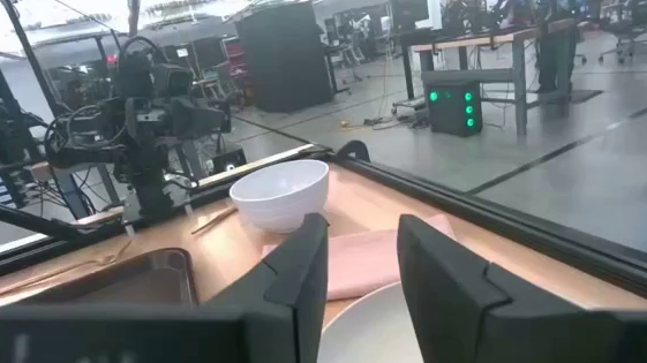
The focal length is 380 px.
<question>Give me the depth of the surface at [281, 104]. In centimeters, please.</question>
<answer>about 429.9 cm</answer>
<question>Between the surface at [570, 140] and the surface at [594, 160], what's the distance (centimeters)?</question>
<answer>about 39.5 cm</answer>
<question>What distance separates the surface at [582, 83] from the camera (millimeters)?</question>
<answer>about 4032 mm</answer>
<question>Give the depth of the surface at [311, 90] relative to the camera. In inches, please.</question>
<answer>about 168.1 in</answer>
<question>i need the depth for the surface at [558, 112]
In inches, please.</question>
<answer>about 133.6 in</answer>
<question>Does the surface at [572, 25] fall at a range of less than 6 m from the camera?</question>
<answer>yes</answer>
